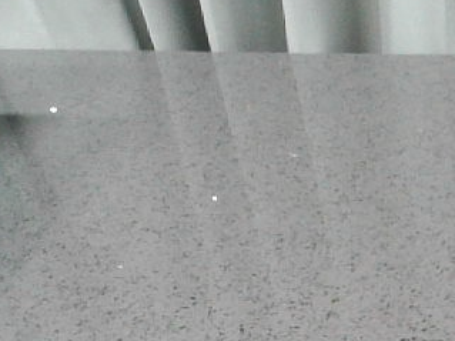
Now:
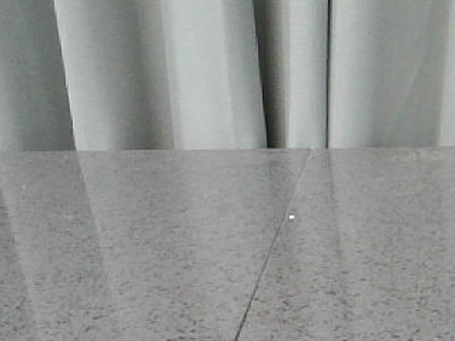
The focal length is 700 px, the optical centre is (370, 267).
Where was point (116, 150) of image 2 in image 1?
[328, 53]
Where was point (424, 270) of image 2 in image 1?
out of view
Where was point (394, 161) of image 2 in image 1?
out of view
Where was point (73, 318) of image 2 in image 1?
[314, 296]
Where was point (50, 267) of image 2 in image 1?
[285, 224]
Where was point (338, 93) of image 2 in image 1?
out of view
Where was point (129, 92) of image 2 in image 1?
out of view
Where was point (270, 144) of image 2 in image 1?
out of view
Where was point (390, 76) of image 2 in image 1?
out of view
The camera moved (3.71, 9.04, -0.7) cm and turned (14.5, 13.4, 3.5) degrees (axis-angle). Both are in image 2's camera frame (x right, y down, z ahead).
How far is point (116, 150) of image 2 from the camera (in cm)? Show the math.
In image 1: (328, 53)
Lens distortion: small
Corrected for the turn = (328, 53) rotated by (-14.5, -13.4, -3.5) degrees = (155, 240)
Shift in y = 240 − 150 = 90 px
Pixels from centre = 240 − 267 = -27 px
Depth = (focal length × move down − pixels from centre × move ahead) / shift = (700 × 9.04 − (-27) × (-0.7)) / 90 = (6328 − 18.9) / 90 = 6309.1 / 90 = 70.1 cm
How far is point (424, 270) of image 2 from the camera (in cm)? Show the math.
In image 1: out of view, so can't triangulate
Depth by eye ≈ 41.5 cm
